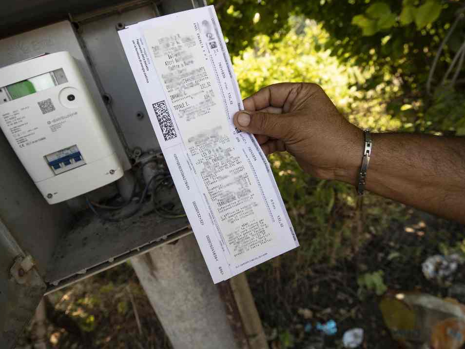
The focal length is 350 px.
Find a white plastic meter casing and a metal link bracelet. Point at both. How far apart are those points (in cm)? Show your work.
White plastic meter casing: pixel (52, 125), depth ≈ 39.8 cm
Metal link bracelet: pixel (364, 163), depth ≈ 39.9 cm
Gap across the image ≈ 36.0 cm
Depth gap = 39.9 - 39.8 = 0.1 cm
Total distance = sqrt(gap across the image^2 + depth gap^2) = sqrt(36.0^2 + 0.1^2) = 36.0 cm
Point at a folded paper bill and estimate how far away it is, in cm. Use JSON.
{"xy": [208, 139], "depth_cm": 36.1}
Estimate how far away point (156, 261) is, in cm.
50.0
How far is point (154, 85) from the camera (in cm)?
34.4
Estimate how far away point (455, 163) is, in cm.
39.1
